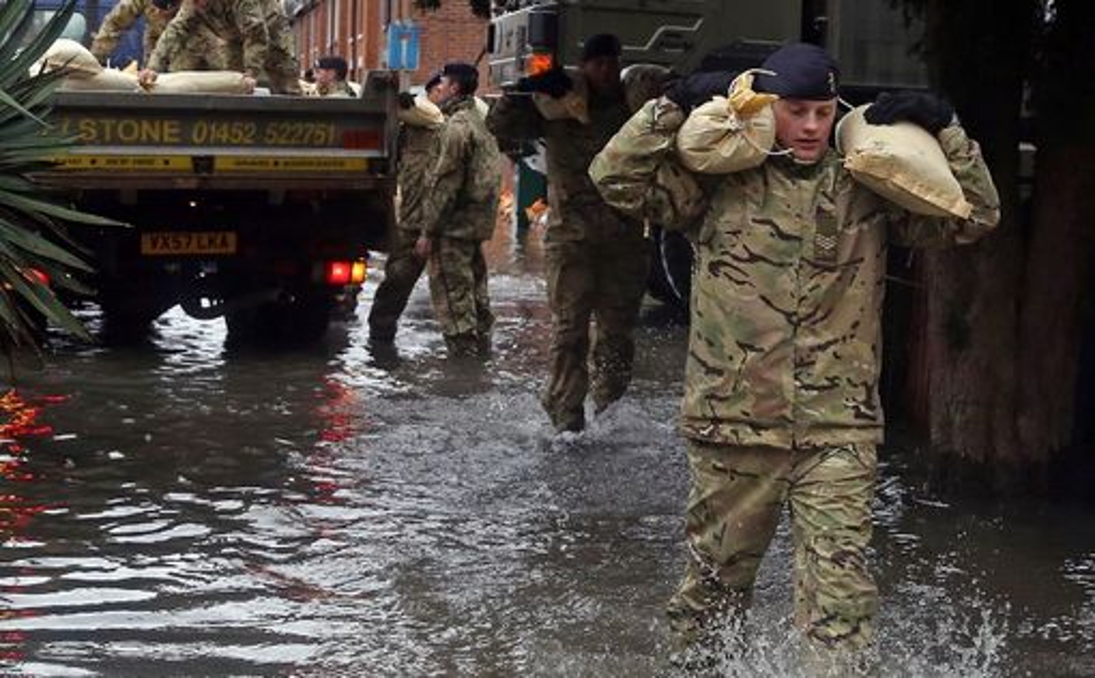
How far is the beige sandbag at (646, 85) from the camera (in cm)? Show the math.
Endpoints: (620, 76), (673, 76)
Real span ≈ 24.0 cm
Span in pixels = 673 - 620 = 53 px
Focal length ≈ 1950 px
Distance from the camera = focal length · real span / span in pixels = 1950 · 24.0 / 53 = 883.0 cm
